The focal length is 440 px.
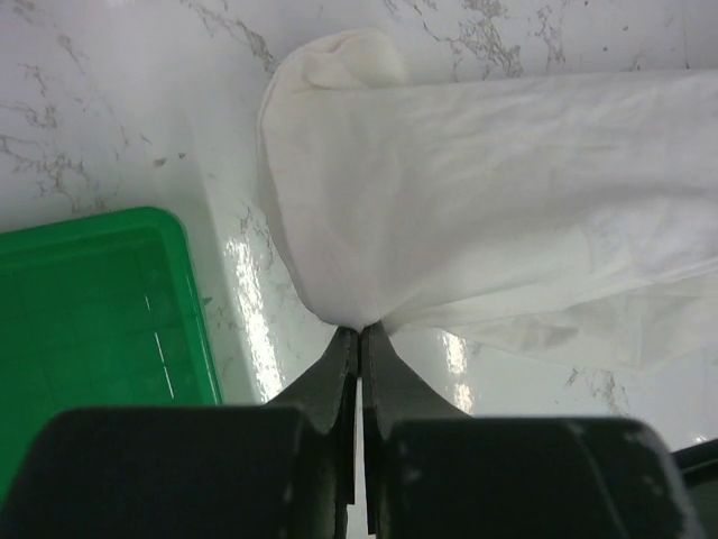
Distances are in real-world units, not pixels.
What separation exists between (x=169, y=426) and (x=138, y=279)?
299mm

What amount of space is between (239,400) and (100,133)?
0.21 m

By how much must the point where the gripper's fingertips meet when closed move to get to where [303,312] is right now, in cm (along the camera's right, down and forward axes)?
(-4.4, 1.2, 17.4)

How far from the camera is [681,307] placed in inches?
14.03

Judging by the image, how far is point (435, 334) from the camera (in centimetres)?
34.4

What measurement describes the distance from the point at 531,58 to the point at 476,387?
0.844ft

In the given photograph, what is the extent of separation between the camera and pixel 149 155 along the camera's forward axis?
0.29 m

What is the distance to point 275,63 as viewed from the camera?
0.30 m

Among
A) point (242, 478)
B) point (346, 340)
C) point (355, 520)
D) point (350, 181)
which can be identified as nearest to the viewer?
point (242, 478)

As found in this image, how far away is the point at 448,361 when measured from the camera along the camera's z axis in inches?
13.72

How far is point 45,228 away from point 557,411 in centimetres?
38.9

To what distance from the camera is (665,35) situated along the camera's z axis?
1.120 feet

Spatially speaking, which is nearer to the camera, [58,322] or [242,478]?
[242,478]

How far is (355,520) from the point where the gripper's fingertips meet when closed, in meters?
0.07

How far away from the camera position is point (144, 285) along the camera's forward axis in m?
0.30

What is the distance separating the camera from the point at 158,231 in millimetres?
238

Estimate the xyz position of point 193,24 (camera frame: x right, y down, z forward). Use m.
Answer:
(-0.112, -0.161, 0.284)

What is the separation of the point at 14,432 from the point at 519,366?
1.223 ft

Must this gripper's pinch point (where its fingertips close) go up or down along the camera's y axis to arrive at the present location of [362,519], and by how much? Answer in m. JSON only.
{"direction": "down", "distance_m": 0.030}

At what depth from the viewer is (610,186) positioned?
291 mm

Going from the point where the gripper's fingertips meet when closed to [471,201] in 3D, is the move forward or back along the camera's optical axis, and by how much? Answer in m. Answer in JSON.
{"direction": "forward", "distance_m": 0.127}

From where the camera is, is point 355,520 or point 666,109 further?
point 666,109

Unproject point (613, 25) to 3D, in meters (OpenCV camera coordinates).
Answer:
(0.190, -0.188, 0.333)

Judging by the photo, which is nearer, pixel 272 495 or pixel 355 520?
pixel 272 495

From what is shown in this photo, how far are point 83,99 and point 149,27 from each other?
0.06 m

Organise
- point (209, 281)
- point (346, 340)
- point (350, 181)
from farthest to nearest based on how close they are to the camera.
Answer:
point (209, 281)
point (350, 181)
point (346, 340)

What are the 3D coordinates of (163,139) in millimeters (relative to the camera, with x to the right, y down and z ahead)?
(-135, -87, 290)
